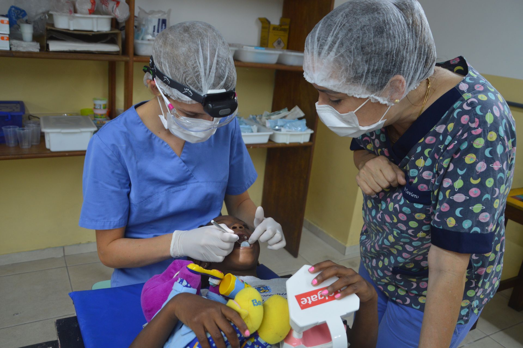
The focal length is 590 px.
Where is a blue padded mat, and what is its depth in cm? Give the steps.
Position in the image: (116, 313)
Edges: (78, 323), (276, 274)
Apparent size = √((276 - 78)² + (323 - 274)²) = 204 px
Real size ≈ 49.9 cm
Depth = focal length · real size / apparent size = 590 · 49.9 / 204 = 144.3 cm
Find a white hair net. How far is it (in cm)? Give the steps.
Position in the image: (193, 59)
Edges: (154, 44), (235, 75)
Apparent size = √((235 - 154)² + (75 - 44)²) = 87 px
Real size ≈ 20.5 cm
Depth = focal length · real size / apparent size = 590 · 20.5 / 87 = 139.0 cm
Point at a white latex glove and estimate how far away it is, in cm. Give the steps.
Position in the image: (203, 243)
Edges: (170, 245), (237, 239)
Apparent size = √((237 - 170)² + (245 - 239)²) = 67 px
Real size ≈ 16.6 cm
Depth = focal length · real size / apparent size = 590 · 16.6 / 67 = 146.2 cm
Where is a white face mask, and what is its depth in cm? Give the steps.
Position in the image: (346, 121)
Edges: (318, 115), (382, 127)
Apparent size = √((382 - 318)² + (127 - 115)²) = 65 px
Real size ≈ 14.4 cm
Depth = focal length · real size / apparent size = 590 · 14.4 / 65 = 130.7 cm
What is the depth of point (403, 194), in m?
1.273
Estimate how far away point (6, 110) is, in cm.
208.0
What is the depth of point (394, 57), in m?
1.200
